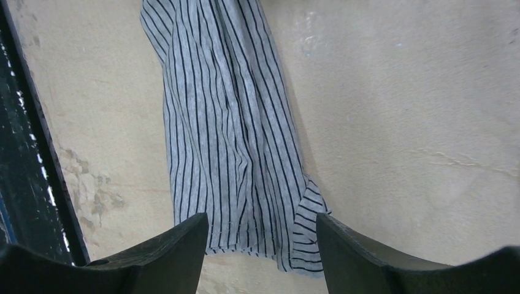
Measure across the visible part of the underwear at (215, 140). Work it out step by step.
Real span ≈ 9.4 cm
Edge pixels: (166, 149), (295, 127)
Span in the image = √((295 - 166)² + (149 - 127)²) = 131 px
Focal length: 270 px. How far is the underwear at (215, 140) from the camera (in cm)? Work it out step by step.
Distance from the camera = focal length × real span / span in the image = 270 × 9.4 / 131 = 19.4 cm
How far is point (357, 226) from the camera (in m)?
0.190
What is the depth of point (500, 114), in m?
0.163
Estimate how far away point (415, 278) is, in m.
0.053
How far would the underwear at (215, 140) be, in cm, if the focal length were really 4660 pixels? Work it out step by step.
Distance from the camera = focal length × real span / span in the image = 4660 × 9.4 / 131 = 334.4 cm
